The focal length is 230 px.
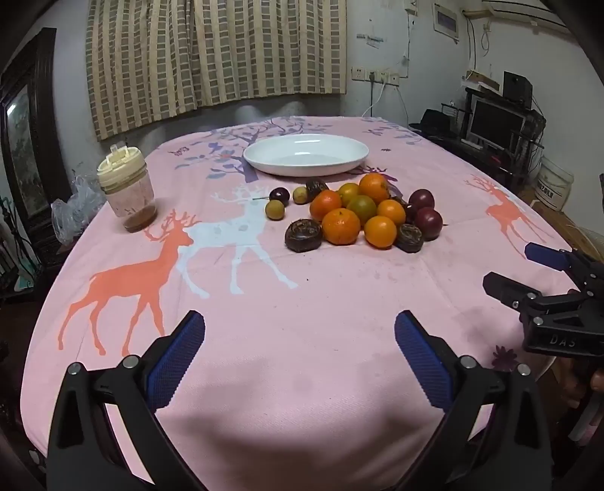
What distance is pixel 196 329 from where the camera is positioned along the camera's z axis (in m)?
0.098

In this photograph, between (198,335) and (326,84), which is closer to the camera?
(198,335)

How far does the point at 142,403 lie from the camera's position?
4.5 cm

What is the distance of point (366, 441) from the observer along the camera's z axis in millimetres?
109

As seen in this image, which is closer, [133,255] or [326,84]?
[133,255]

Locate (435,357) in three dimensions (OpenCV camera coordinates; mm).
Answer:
(50, 40, 68)

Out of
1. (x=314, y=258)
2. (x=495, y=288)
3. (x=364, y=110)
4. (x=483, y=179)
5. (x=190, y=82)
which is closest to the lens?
(x=495, y=288)

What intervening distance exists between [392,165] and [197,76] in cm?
99.6

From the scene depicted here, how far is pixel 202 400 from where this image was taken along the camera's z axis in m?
0.134

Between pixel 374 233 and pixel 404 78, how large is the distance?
1518 mm

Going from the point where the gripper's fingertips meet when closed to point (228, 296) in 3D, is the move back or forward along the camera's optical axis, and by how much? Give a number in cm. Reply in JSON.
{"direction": "forward", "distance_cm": 8.0}

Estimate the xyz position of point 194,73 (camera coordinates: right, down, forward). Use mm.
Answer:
(-495, -830, 780)

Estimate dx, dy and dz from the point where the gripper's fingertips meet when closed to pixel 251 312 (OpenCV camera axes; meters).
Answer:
(-0.041, 0.021, 0.067)

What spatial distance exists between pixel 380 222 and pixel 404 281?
0.070 metres

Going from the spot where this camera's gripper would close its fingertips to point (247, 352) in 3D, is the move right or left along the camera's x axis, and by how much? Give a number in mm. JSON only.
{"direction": "left", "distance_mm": 40}

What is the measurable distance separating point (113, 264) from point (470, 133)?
1.965 m

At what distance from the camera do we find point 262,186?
382 mm

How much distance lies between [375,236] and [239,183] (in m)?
0.264

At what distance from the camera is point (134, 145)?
3.298 ft

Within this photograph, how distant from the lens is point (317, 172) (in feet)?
1.198

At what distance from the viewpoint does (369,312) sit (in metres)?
0.191

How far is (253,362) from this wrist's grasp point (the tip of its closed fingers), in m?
0.070

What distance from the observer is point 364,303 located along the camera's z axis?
0.198 m

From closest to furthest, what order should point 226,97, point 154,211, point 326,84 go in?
point 154,211, point 226,97, point 326,84

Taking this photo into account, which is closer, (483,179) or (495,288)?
(495,288)

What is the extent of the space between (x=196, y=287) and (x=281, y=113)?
122.3cm

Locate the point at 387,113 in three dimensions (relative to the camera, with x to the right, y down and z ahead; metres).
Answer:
(0.569, -0.873, 1.241)
